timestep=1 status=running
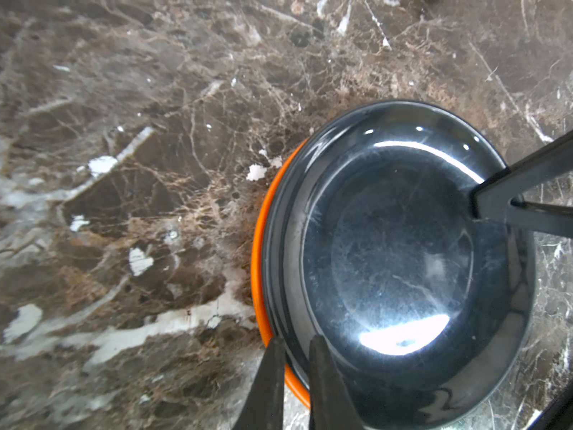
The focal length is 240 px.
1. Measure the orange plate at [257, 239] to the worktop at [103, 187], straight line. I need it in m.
0.065 m
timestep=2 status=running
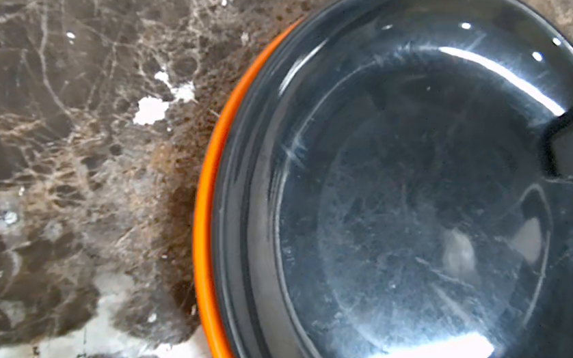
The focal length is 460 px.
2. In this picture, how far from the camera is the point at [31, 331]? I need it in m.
0.114 m
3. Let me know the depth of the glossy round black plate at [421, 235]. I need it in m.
0.160 m
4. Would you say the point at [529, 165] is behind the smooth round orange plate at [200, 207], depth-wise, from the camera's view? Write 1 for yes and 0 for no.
1
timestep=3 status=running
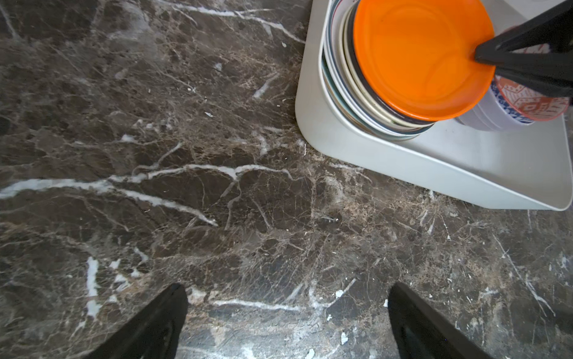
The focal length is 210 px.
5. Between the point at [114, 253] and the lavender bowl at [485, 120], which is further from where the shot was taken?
the lavender bowl at [485, 120]
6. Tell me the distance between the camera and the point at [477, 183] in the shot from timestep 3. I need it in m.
0.205 m
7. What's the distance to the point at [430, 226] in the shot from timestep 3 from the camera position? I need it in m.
0.270 m
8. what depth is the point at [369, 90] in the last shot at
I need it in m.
0.205 m
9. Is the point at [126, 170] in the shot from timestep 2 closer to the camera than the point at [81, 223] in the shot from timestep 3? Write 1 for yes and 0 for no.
1
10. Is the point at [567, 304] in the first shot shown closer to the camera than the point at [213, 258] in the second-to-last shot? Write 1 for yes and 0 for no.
0
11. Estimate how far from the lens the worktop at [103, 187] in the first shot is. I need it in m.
0.101 m
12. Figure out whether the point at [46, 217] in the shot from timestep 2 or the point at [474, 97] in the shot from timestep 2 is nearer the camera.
the point at [46, 217] in the shot from timestep 2
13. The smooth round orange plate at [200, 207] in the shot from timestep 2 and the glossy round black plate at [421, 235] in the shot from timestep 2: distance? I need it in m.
0.077 m
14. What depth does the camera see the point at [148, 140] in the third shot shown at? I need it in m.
0.179 m
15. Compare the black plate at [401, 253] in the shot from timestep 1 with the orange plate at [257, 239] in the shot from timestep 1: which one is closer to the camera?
the orange plate
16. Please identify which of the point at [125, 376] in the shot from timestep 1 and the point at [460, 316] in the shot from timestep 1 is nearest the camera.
the point at [125, 376] in the shot from timestep 1
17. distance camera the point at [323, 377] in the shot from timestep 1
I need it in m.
0.072 m
